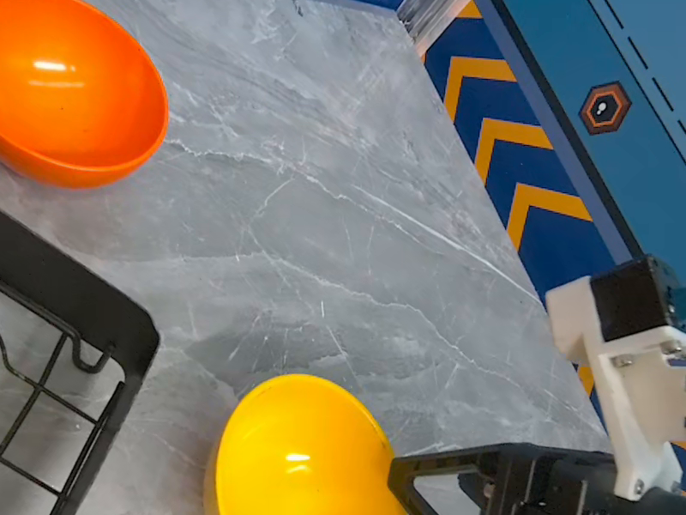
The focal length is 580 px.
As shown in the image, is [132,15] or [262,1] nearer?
[132,15]

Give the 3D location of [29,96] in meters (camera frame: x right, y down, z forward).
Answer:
(-0.177, -0.083, 0.318)

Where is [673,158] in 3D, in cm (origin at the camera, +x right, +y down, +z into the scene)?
(29.6, -7.8, 58.6)

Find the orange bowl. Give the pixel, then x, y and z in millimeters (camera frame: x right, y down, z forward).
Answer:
(53, 85), at (-168, -91, 329)

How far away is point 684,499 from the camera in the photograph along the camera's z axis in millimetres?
233

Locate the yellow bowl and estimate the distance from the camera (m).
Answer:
(302, 497), 0.303 m

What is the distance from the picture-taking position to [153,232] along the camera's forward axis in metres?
0.36

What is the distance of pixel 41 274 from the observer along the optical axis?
9.73 inches

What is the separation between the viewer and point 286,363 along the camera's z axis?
1.218 feet

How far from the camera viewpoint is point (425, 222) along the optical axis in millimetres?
543

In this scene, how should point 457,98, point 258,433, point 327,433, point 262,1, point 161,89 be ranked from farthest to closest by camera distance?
point 457,98 > point 262,1 > point 161,89 > point 327,433 > point 258,433

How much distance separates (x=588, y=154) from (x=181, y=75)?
41.7cm

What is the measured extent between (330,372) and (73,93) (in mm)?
228

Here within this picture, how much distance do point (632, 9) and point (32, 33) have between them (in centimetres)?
53.1

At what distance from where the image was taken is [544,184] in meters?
0.67

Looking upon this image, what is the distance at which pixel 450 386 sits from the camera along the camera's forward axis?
0.46 meters

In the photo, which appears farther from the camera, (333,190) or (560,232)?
(560,232)

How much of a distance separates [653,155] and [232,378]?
1.515 feet

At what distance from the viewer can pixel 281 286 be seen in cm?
40.2
